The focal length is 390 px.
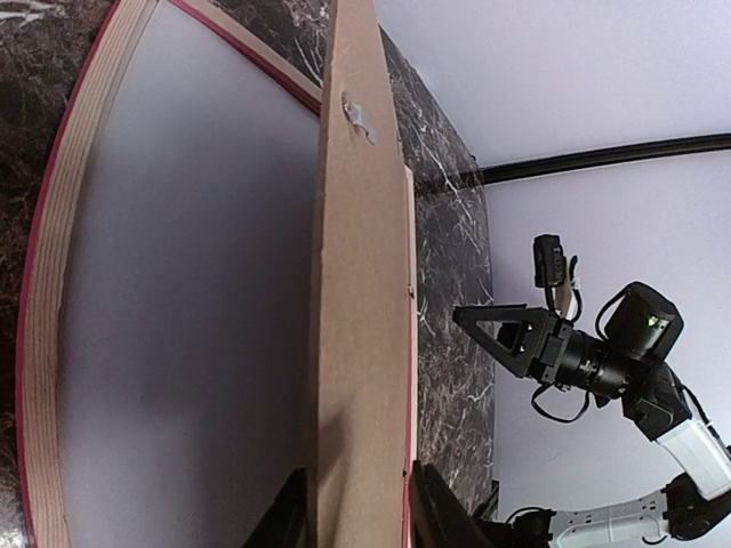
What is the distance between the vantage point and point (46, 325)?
124 millimetres

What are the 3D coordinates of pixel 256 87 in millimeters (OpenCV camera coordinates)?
(-69, -131, 246)

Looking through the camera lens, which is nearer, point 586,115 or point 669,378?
point 669,378

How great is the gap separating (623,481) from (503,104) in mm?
814

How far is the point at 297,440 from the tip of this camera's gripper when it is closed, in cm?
16.9

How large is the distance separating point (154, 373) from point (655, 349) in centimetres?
43.7

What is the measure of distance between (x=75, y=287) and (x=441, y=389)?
0.43 meters

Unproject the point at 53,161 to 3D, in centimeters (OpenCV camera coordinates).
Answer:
(-13.1, -4.9, 12.9)

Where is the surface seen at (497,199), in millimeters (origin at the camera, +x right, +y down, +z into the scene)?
(350, -189, 914)

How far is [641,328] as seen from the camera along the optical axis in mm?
315

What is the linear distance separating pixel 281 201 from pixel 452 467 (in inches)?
17.36

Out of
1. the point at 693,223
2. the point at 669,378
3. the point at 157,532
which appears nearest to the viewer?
the point at 157,532

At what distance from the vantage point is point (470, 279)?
25.21 inches

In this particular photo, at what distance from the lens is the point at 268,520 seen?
0.07m

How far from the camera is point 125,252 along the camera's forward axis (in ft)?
0.53

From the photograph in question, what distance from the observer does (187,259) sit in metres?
0.19

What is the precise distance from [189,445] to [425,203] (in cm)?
40.5

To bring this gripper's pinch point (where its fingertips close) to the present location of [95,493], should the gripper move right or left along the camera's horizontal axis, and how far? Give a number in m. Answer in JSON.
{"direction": "left", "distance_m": 0.117}

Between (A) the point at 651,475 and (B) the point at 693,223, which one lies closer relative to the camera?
(A) the point at 651,475

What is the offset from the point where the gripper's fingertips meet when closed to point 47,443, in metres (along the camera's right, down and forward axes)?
(-0.128, 0.014, 0.022)

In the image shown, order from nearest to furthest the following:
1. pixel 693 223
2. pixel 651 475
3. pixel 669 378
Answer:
1. pixel 669 378
2. pixel 651 475
3. pixel 693 223

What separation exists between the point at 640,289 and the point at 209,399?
15.49 inches

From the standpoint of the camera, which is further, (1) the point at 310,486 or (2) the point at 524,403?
(2) the point at 524,403

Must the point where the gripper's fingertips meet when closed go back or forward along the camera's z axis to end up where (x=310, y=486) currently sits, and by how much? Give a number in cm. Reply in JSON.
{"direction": "back", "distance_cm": 2.0}

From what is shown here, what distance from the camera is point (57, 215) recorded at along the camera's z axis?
5.19 inches

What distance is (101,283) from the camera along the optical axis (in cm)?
14.8

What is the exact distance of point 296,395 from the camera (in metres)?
0.25
